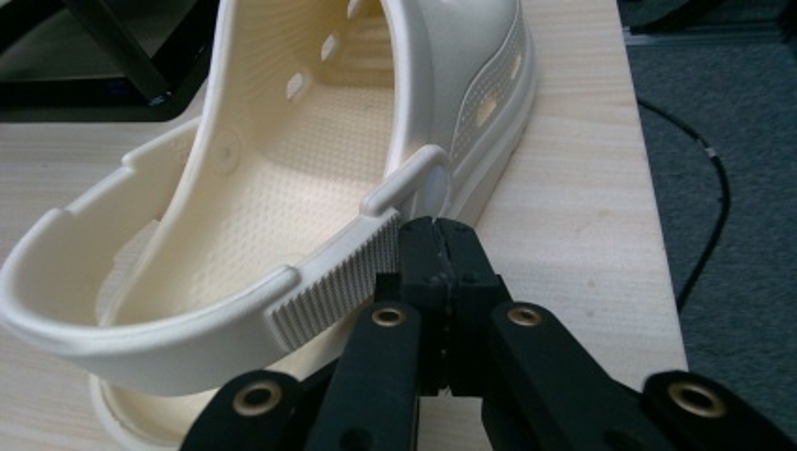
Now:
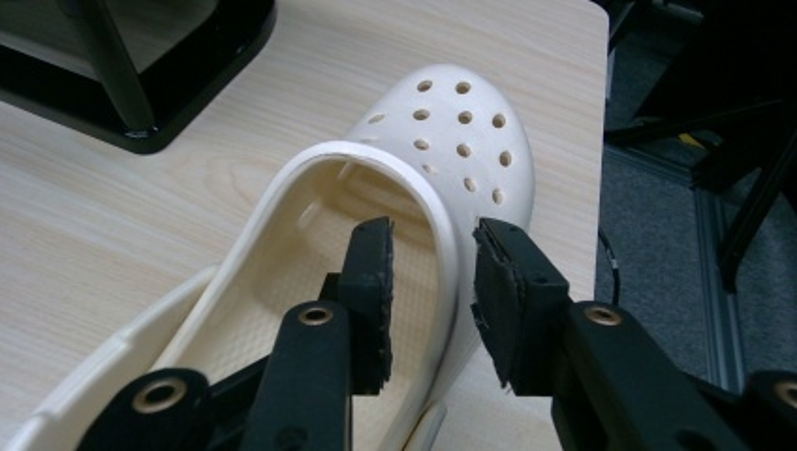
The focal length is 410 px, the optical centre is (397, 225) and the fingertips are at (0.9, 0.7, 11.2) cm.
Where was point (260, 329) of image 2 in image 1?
[274, 181]
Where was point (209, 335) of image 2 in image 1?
[221, 186]
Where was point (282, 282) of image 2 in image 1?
[288, 143]
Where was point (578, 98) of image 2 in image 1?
out of view
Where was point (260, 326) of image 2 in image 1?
[273, 178]
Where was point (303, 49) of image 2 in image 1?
out of view
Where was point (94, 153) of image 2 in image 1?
[131, 133]
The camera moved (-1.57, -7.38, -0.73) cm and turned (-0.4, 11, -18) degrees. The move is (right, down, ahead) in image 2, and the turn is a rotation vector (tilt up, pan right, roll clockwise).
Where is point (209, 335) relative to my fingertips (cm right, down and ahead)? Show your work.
Same point in image 1: (221, 186)
Lens distortion: small
With the camera's turn undone = (221, 186) rotated by (0.4, -11, 18) degrees = (144, 108)
Disparity in y = 108 - 335 = -227 px
Pixels from centre = 108 - 225 = -117 px
Depth = (focal length * move down - pixels from centre * move ahead) / disparity = (410 * (-7.38) - (-117) * (-0.73)) / (-227) = (-3025.8 - 85.41) / (-227) = -3111.21 / (-227) = 13.7 cm
Right of the camera = (x - centre x) * depth / focal length = (209 - 397) * 13.7 / 410 = -6.3 cm
Down from the camera = (y - centre y) * depth / focal length = (335 - 225) * 13.7 / 410 = 3.7 cm
From the fingertips = (right, down, depth) - fingertips = (-6.3, 3.7, 13.7) - (0.9, 0.7, 11.2) = (-7.2, 3.0, 2.5) cm
Would the fingertips close on that exact spot? no
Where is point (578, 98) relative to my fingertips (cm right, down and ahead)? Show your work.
Same point in image 1: out of view, so can't triangulate
Depth by eye ≈ 31.9 cm
Right of the camera = (x - centre x) * depth / focal length = (578 - 397) * 31.9 / 410 = 14.1 cm
Down from the camera = (y - centre y) * depth / focal length = (98 - 225) * 31.9 / 410 = -9.9 cm
From the fingertips = (right, down, depth) - fingertips = (14.1, -9.9, 31.9) - (0.9, 0.7, 11.2) = (13.2, -10.6, 20.7) cm
Would the fingertips close on that exact spot? no
